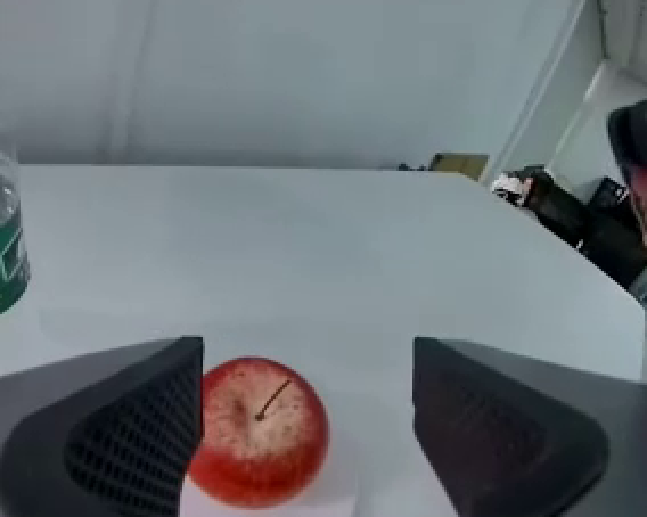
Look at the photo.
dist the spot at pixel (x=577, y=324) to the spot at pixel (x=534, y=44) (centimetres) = 137.8
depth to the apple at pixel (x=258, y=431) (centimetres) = 16.4
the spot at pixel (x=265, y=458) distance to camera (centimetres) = 15.7
